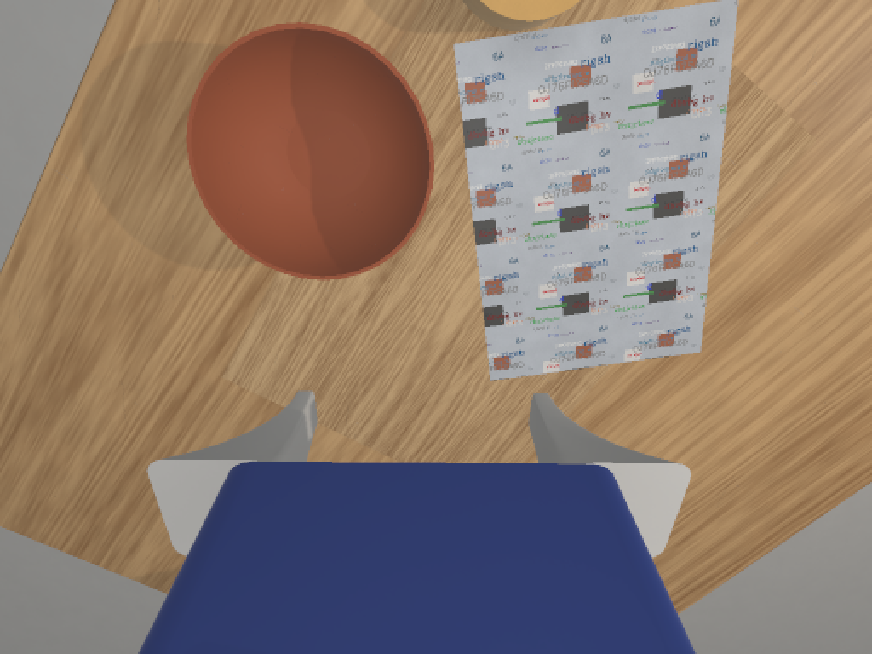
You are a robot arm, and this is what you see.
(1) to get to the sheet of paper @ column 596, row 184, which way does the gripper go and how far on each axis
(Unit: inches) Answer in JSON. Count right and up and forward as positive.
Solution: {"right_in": 5.6, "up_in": 0.5, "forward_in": 11.2}
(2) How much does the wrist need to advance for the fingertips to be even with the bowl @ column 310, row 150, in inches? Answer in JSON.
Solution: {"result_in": 11.0}
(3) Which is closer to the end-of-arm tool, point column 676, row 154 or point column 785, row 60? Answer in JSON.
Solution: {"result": "point column 676, row 154"}
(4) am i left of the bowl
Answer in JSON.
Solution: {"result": false}
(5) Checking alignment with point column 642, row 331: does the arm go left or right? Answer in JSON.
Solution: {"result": "right"}
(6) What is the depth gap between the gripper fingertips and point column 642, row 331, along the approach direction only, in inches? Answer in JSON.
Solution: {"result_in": 11.0}
